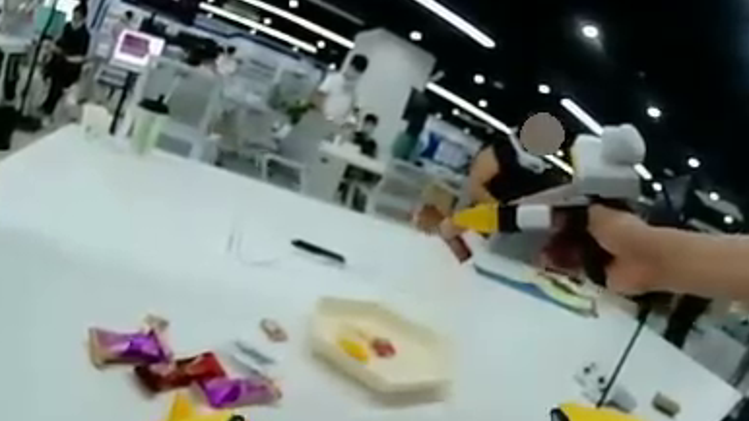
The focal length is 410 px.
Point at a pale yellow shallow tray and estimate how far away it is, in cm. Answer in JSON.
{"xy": [418, 369], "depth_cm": 54.2}
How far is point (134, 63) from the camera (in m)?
2.27
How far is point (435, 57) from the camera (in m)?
5.12
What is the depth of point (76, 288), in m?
0.36
